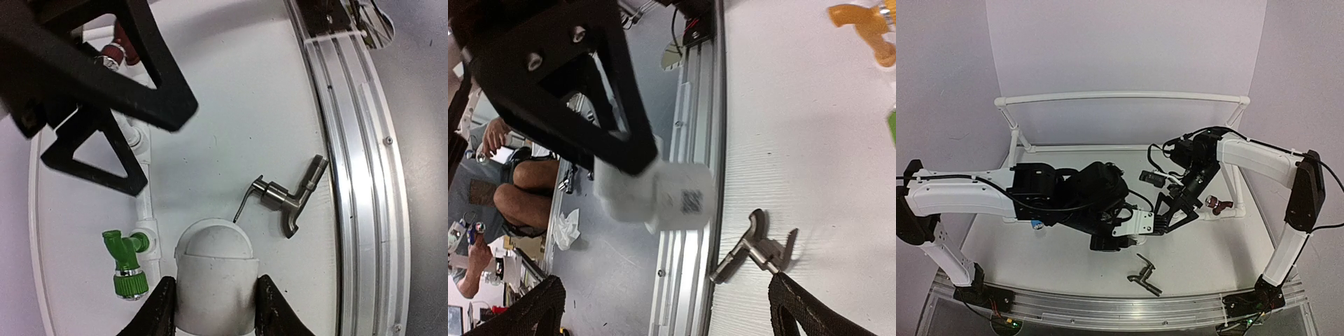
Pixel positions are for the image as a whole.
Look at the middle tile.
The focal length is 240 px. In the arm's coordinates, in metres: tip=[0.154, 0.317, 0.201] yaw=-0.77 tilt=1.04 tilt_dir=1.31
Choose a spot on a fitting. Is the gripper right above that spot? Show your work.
Fitting: pixel (658, 196)
Going straight down, the gripper lands at: (779, 266)
Offset right in the image ~ -0.003 m
Offset up in the image ~ 0.042 m
Image right, in the arm's axes = (cos(yaw), sin(yaw)) = (cos(-0.77), sin(-0.77)) = (0.718, -0.696)
Image up, in the arm's axes = (-sin(yaw), cos(yaw)) = (0.696, 0.718)
Move = offset right * image right + offset up * image up = -0.003 * (0.718, -0.696) + 0.042 * (0.696, 0.718) = (0.027, 0.032) m
Goal = tip + move = (0.154, 0.317) + (0.027, 0.032) = (0.181, 0.349) m
Distance to move = sqrt(0.027**2 + 0.032**2) = 0.042 m
Lined up (within 0.02 m)? 0.042 >= 0.02, so no
